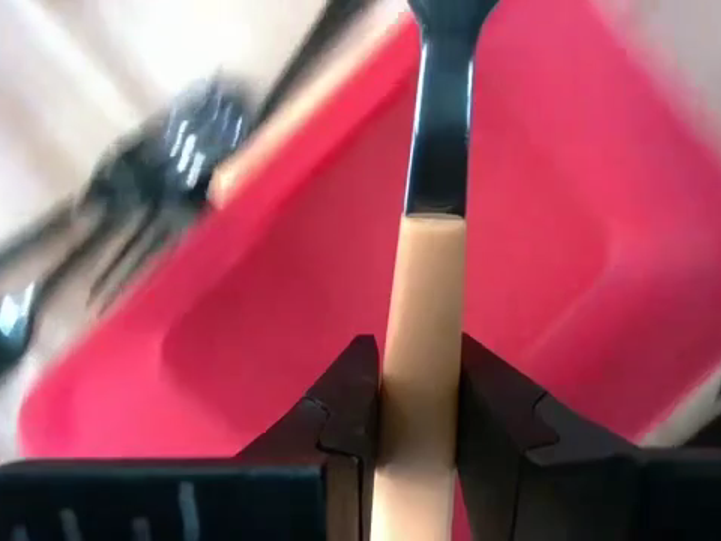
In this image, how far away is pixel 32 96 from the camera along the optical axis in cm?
17.6

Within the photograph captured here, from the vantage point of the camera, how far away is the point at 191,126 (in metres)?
0.181

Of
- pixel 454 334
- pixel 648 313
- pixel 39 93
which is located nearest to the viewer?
pixel 454 334

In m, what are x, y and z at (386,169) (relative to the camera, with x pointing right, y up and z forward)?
(0.010, 0.039, 0.186)

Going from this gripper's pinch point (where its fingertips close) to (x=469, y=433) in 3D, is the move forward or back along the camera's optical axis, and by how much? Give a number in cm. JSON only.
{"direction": "back", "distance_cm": 3.2}

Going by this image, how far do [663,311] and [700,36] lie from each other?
112 mm

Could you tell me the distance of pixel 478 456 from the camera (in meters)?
0.073

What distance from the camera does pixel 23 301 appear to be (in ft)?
0.596

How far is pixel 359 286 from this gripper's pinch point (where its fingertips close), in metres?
0.083

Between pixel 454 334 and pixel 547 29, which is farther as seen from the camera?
pixel 547 29

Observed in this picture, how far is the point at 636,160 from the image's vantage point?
19.4 centimetres

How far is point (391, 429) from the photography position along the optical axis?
8.2 centimetres

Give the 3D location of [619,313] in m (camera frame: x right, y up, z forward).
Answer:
(0.106, -0.018, 0.197)

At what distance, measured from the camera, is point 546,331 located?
0.196 meters

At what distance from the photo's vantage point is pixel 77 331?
0.184 meters

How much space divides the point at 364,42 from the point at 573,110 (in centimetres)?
8.6

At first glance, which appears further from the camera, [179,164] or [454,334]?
[179,164]

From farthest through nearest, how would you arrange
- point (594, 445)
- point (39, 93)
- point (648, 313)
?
point (648, 313) → point (39, 93) → point (594, 445)

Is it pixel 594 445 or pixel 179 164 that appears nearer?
pixel 594 445

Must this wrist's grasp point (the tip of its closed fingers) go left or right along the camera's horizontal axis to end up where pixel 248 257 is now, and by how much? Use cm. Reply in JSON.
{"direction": "left", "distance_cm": 5.4}

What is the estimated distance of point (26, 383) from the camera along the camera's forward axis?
184 millimetres

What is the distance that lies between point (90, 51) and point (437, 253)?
163mm

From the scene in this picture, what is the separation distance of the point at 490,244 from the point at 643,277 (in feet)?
0.219

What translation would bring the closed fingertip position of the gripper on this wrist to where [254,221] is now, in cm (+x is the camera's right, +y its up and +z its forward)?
(-5.1, 3.8, 7.5)

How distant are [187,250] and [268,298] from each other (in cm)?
3.5

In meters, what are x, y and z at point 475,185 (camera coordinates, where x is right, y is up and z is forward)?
(0.045, 0.033, 0.189)

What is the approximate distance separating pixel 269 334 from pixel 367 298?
4.0cm
